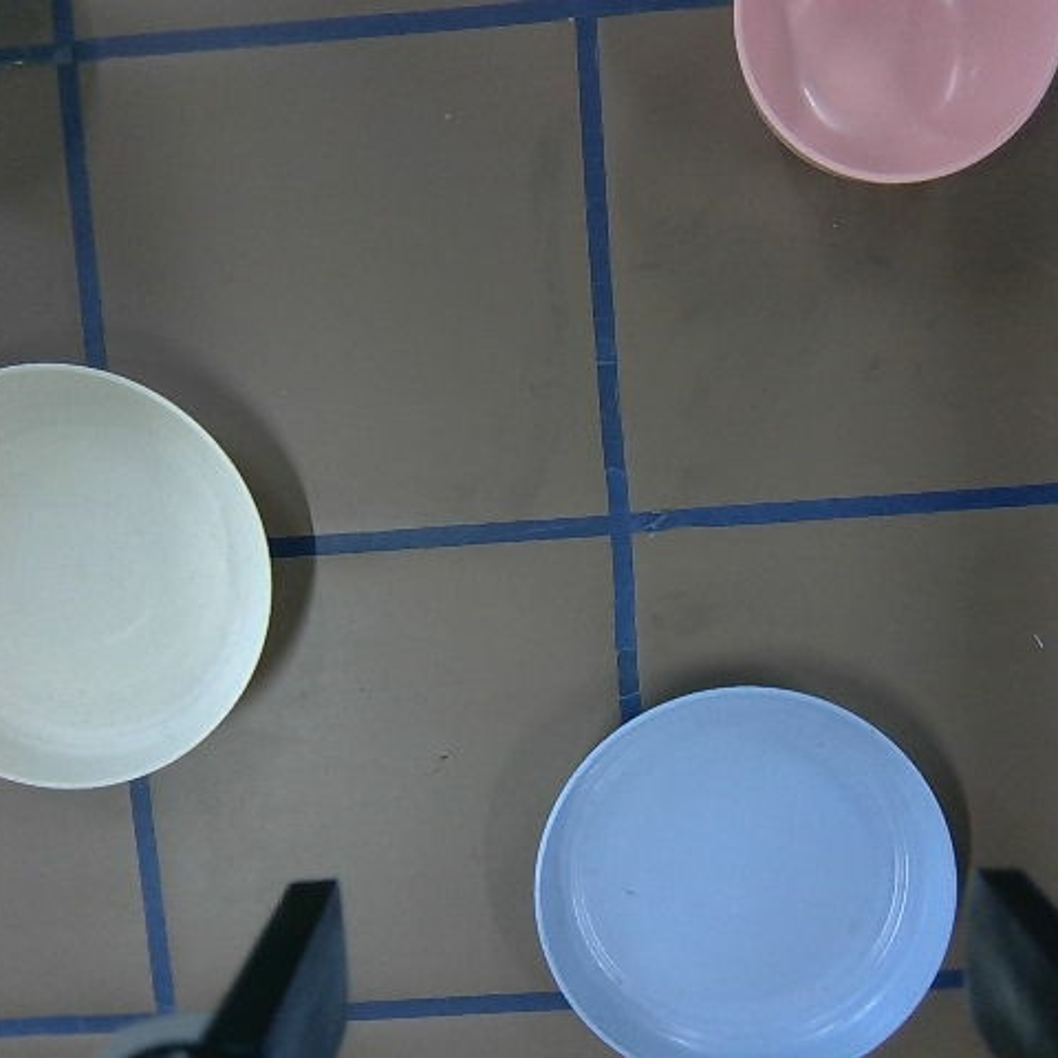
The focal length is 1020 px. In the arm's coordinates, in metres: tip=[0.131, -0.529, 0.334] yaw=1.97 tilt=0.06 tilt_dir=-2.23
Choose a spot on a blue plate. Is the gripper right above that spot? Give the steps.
Blue plate: at (748, 871)
Where the gripper would land: (623, 621)
Gap right in the picture ≈ 0.060 m
Gap up in the picture ≈ -0.127 m
Picture right, in the arm's axes = (cos(yaw), sin(yaw)) = (cos(1.97), sin(1.97)) = (-0.389, 0.921)
Picture up, in the arm's axes = (-sin(yaw), cos(yaw)) = (-0.921, -0.389)
Move = gap right × picture right + gap up × picture up = 0.060 × (-0.389, 0.921) + (-0.127) × (-0.921, -0.389) = (0.094, 0.105) m
Goal = tip + move = (0.131, -0.529) + (0.094, 0.105) = (0.225, -0.424) m
Length of the move = √(0.094² + 0.105²) = 0.141 m
Lined up (within 0.02 m)? 0.141 ≥ 0.02, so no
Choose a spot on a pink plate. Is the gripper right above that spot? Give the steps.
Pink plate: at (884, 89)
Where the gripper would land: (623, 621)
Gap right in the picture ≈ 0.125 m
Gap up in the picture ≈ 0.247 m
Picture right, in the arm's axes = (cos(yaw), sin(yaw)) = (cos(1.97), sin(1.97)) = (-0.389, 0.921)
Picture up, in the arm's axes = (-sin(yaw), cos(yaw)) = (-0.921, -0.389)
Move = gap right × picture right + gap up × picture up = 0.125 × (-0.389, 0.921) + 0.247 × (-0.921, -0.389) = (-0.276, 0.019) m
Goal = tip + move = (0.131, -0.529) + (-0.276, 0.019) = (-0.145, -0.510) m
Length of the move = √((-0.276)² + 0.019²) = 0.277 m
Lined up (within 0.02 m)? 0.277 ≥ 0.02, so no
